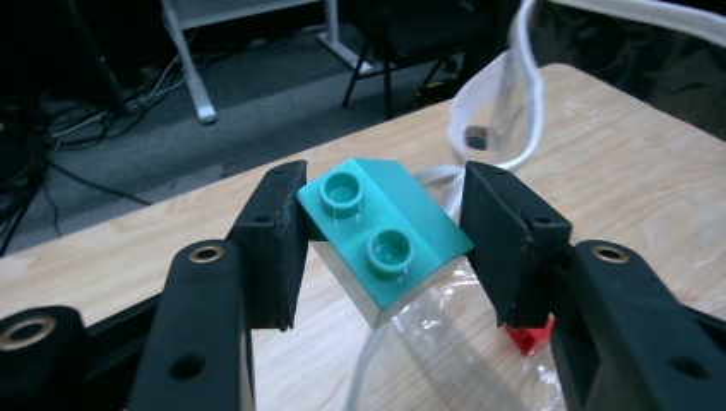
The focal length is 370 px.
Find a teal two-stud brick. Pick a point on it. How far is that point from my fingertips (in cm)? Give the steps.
Where the fingertips would meet: at (379, 189), depth ~ 10.8 cm
Teal two-stud brick: at (391, 244), depth ~ 9.2 cm
Forward = object depth - fingertip depth = 9.2 - 10.8 = -1.6 cm
Right of the fingertips ~ 0.2 cm
Down from the fingertips ~ 1.4 cm
Straight-line distance = sqrt(forward**2 + right**2 + down**2) = sqrt((-1.6)**2 + 0.2**2 + 1.4**2) = 2.1 cm
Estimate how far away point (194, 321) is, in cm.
5.6
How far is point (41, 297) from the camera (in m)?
0.30
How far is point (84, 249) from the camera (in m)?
0.34
